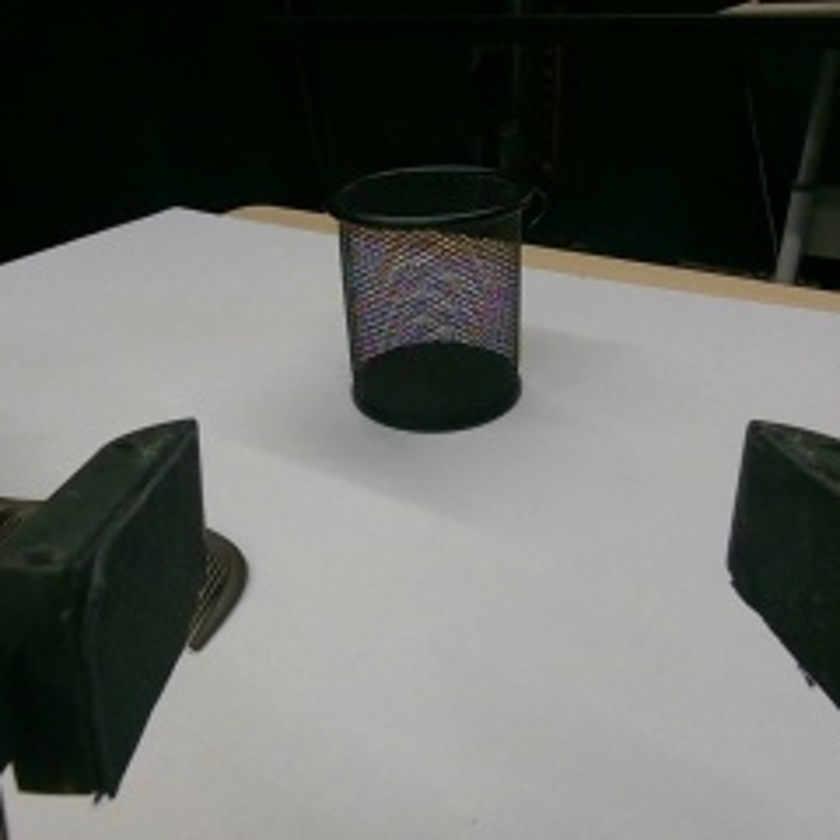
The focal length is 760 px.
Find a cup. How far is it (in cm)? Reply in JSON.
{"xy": [432, 218], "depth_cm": 29.3}
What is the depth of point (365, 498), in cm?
30.6
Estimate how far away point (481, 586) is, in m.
0.26
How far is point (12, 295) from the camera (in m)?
0.53
